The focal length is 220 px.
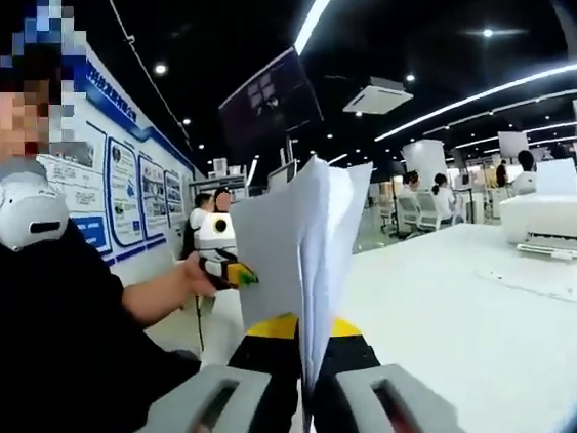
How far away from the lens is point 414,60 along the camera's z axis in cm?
205.5

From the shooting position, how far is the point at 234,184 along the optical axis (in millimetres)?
5091

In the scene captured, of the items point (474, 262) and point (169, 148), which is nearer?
point (474, 262)

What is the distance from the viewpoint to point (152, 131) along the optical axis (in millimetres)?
2640

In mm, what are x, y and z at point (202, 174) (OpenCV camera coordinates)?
(-2571, -1225, 5991)

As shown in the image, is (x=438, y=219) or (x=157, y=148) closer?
(x=438, y=219)

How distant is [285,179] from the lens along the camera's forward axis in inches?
35.41

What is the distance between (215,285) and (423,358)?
36.7cm

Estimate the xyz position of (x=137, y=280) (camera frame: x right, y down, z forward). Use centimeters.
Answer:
(-162.1, 67.5, 182.2)

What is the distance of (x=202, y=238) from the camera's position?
1.147 ft

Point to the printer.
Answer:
[551,219]

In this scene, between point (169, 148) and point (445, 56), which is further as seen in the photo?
point (169, 148)

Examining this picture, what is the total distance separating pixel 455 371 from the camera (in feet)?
0.46

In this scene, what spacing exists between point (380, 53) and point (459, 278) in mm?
2976

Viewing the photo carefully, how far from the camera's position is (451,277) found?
0.38m

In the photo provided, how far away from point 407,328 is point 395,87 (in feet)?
11.11

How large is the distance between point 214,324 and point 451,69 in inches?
156.66

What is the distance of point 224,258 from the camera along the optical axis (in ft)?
1.13
